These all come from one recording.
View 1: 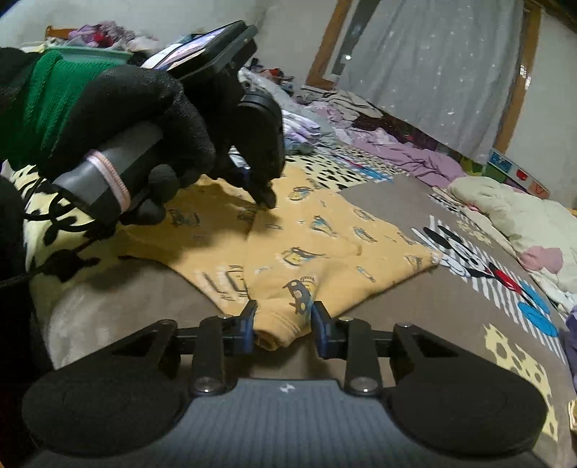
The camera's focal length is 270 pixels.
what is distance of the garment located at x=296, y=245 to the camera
23.8 centimetres
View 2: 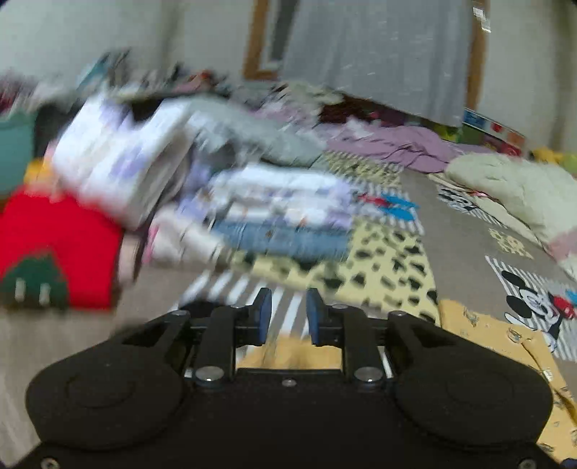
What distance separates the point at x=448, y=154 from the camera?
112.3 centimetres
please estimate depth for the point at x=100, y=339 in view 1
11.9 centimetres
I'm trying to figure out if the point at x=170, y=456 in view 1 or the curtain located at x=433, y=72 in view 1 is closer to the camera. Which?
the point at x=170, y=456 in view 1
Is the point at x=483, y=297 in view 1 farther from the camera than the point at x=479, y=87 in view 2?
no
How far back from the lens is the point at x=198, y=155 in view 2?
38.6 centimetres
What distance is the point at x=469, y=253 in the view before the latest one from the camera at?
45.6 centimetres
